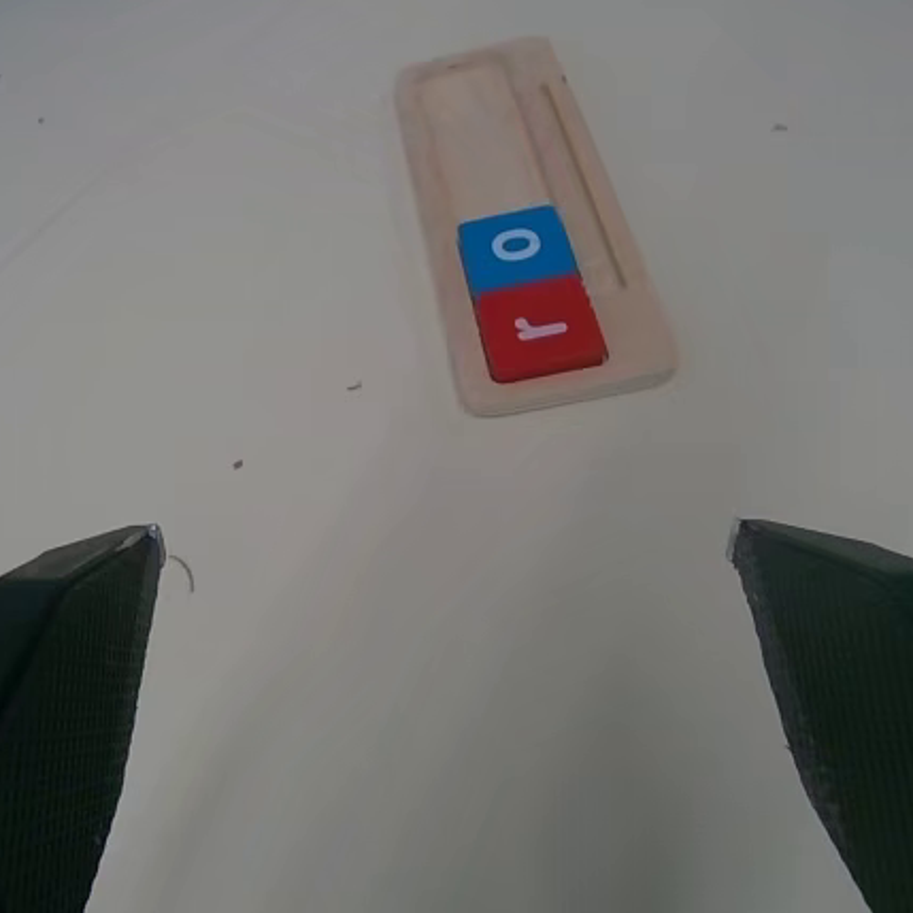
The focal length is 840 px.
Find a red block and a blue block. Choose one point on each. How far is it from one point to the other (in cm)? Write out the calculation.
Red block: pixel (537, 326), depth ~ 24.0 cm
Blue block: pixel (513, 247), depth ~ 25.7 cm
Difference across the image ~ 2.8 cm
Depth difference = 25.7 - 24.0 = 1.7 cm
Straight-line distance = sqrt(difference across the image**2 + depth difference**2) = sqrt(2.8**2 + 1.7**2) = 3.3 cm
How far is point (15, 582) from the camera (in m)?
0.077
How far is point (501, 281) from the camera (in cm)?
25.1
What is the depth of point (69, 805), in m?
0.073
